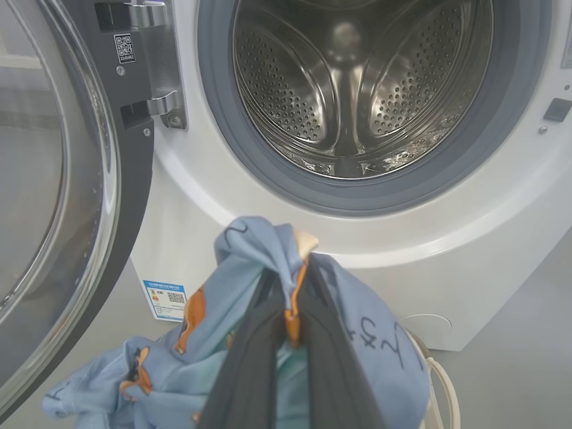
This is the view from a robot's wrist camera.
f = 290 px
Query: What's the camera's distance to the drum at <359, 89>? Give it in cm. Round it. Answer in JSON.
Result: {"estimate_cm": 61}
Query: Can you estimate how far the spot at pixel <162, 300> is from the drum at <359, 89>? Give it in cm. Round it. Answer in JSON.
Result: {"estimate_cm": 55}
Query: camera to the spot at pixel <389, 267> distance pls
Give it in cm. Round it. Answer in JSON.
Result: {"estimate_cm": 41}
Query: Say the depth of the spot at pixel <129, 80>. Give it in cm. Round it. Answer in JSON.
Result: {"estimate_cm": 26}
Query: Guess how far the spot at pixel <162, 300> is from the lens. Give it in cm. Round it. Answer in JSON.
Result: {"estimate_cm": 51}
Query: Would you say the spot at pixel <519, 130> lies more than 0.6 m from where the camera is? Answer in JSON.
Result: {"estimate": false}
